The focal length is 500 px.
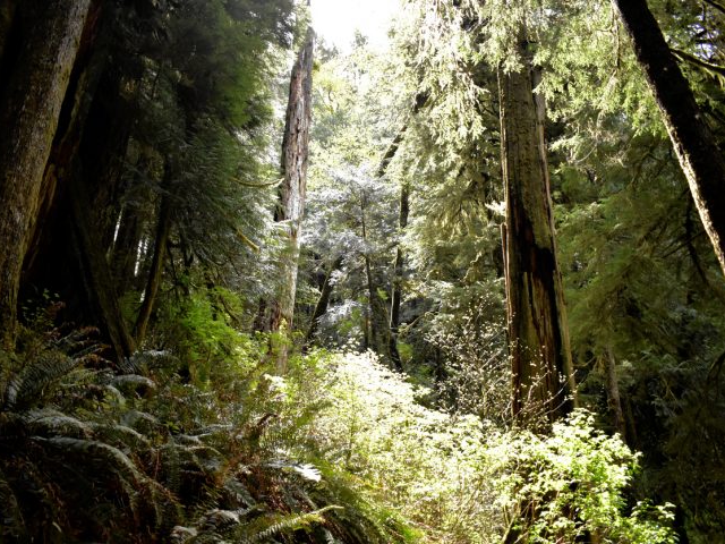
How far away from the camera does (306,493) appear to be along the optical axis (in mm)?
3090

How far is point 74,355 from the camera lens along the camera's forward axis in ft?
10.9

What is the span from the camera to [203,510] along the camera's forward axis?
87.7 inches

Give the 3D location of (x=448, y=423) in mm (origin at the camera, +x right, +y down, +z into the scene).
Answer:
(1120, 1980, 6603)

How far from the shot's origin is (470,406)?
6.95 meters

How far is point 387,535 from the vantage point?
3439mm

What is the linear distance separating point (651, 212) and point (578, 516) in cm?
428

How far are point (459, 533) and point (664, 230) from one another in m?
4.73

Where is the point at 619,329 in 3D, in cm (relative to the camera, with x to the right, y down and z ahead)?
(398, 89, 783)

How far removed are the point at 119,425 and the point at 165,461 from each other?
28cm

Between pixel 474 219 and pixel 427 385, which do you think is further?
pixel 427 385

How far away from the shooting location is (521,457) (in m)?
4.03

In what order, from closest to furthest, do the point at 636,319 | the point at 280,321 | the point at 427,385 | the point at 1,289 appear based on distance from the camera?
the point at 1,289 → the point at 636,319 → the point at 280,321 → the point at 427,385

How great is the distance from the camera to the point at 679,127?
331 centimetres

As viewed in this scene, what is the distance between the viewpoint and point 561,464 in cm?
389

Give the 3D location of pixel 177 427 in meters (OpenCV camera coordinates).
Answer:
(-1.12, 0.94, 3.03)

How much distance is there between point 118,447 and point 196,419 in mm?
849

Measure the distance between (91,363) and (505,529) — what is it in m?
3.87

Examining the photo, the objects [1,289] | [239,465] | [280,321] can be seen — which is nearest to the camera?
[239,465]

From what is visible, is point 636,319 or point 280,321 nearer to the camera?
point 636,319

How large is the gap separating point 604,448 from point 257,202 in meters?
5.43

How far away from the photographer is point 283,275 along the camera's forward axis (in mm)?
8908
